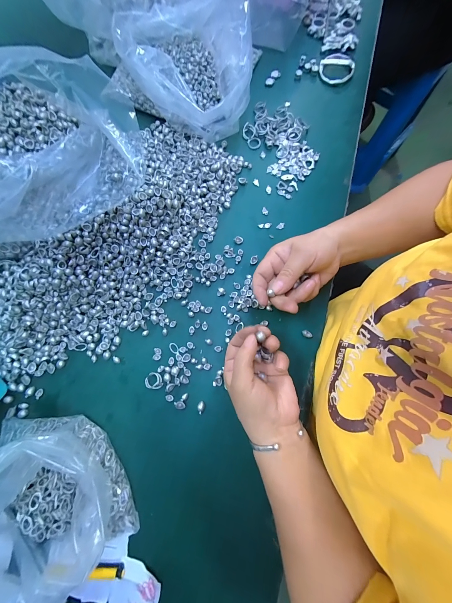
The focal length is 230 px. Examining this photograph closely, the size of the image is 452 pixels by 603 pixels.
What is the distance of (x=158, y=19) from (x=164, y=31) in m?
0.02

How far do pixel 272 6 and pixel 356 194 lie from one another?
889 mm

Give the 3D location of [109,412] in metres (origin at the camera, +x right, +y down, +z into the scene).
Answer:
(-0.150, 0.143, 0.299)

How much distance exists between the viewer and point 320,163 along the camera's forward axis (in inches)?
14.61

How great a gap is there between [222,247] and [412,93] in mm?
961

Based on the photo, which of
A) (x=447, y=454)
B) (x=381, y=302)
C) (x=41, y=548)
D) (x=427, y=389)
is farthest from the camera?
(x=41, y=548)

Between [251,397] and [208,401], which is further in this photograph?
[208,401]

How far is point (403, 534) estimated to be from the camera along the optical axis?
137mm

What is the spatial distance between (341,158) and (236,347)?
0.35 metres

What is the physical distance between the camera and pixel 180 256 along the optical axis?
1.111 feet

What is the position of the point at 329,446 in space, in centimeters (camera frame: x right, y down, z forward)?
(8.6, 12.0, 19.5)

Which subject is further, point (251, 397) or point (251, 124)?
point (251, 124)

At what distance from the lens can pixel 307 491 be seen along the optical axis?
0.22m

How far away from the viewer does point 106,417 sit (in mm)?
297

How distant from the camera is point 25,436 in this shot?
0.907ft

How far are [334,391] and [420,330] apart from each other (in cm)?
8.4

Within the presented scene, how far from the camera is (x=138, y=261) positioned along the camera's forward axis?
33.4 centimetres

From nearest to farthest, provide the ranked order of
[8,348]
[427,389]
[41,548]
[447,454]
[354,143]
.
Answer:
[447,454], [427,389], [41,548], [8,348], [354,143]

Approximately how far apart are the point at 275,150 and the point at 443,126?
56.70 inches

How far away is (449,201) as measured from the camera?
0.816ft

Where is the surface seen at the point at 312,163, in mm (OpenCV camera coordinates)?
(138, -221, 370)

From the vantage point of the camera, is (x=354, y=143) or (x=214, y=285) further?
(x=354, y=143)

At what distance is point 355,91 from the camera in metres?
0.40
